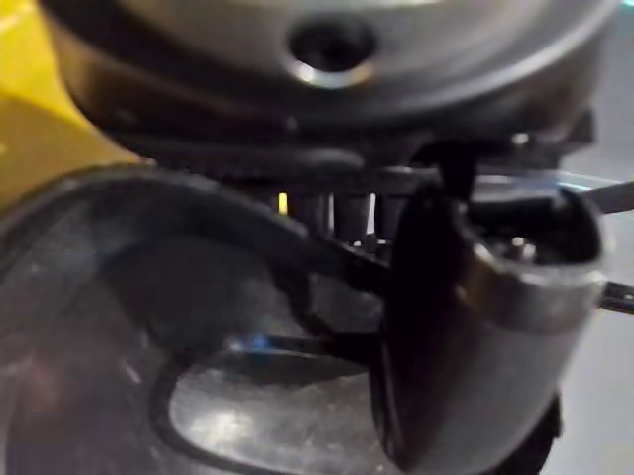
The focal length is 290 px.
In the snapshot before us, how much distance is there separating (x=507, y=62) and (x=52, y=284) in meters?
0.107

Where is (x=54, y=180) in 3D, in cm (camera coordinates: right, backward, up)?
(-6.2, -6.5, 1.6)

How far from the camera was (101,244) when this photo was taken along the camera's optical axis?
0.244 feet

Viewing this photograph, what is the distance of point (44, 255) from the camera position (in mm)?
70

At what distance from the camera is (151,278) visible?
8.2 centimetres

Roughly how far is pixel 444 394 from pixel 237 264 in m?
0.060

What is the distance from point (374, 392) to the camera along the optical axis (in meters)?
0.076

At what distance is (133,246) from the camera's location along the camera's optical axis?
7.7cm

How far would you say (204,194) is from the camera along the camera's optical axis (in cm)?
6.7

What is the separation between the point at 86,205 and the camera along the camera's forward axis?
0.219 ft

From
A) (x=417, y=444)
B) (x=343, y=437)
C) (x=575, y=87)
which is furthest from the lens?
(x=343, y=437)

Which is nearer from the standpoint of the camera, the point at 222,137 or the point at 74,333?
the point at 222,137

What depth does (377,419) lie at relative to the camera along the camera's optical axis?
0.245ft

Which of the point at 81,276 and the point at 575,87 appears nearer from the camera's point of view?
the point at 575,87

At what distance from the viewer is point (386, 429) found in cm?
7.2

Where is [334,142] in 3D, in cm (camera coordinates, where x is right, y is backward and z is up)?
(0.1, -5.1, 1.9)

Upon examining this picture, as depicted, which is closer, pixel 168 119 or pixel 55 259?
pixel 168 119

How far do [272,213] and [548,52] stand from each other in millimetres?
59

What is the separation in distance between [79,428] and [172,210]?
0.256 ft

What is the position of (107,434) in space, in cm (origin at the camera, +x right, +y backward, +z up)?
(-7.1, -9.3, -5.8)

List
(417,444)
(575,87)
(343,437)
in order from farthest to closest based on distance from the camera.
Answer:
(343,437), (417,444), (575,87)

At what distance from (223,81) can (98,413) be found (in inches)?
4.18
